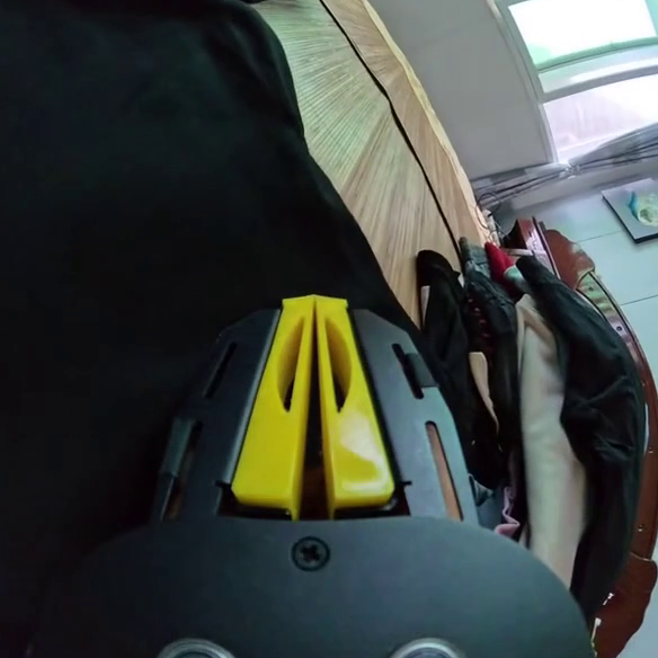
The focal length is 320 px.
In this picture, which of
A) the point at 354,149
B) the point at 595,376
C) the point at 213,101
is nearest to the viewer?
the point at 213,101

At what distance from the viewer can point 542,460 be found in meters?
0.398

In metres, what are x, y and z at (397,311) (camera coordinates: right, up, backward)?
(0.064, 0.016, -0.294)

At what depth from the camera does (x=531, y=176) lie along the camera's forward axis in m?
2.061

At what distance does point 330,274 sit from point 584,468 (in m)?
0.509

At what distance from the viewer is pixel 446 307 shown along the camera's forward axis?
387mm

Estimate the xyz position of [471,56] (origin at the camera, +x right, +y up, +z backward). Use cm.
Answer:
(94.8, 174.9, -146.9)

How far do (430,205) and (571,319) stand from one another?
0.344 m

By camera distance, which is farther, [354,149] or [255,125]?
[354,149]

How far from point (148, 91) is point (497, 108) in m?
2.546

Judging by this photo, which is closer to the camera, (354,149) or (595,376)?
(354,149)

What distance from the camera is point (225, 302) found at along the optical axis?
13.5 cm

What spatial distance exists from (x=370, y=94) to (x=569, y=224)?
8.647 feet

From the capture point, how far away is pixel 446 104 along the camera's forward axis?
177.4cm

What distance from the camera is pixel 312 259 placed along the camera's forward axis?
19.6 centimetres

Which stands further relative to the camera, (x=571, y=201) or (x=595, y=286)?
(x=571, y=201)

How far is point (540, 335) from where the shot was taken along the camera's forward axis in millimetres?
535

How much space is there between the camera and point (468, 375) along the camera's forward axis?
0.456 m

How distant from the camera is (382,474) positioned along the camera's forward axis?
0.213 feet

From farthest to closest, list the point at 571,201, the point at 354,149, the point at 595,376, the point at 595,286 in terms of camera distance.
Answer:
the point at 571,201
the point at 595,286
the point at 595,376
the point at 354,149

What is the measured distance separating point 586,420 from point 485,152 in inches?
92.56

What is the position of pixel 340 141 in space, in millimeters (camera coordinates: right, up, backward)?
(13, 193, -293)

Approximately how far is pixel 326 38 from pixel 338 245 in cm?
36.8
